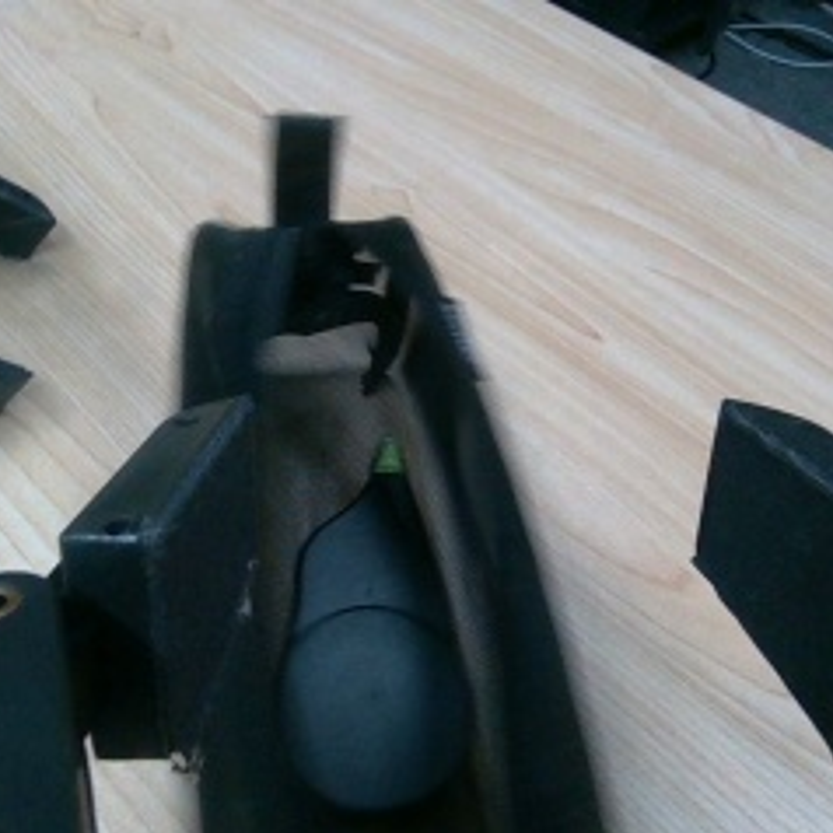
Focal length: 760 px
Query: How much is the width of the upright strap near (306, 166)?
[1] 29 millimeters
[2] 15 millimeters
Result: 2
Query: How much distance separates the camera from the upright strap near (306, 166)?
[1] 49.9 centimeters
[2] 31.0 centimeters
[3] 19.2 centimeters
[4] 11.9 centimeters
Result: 3
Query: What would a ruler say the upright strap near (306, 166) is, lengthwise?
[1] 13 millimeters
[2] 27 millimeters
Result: 2
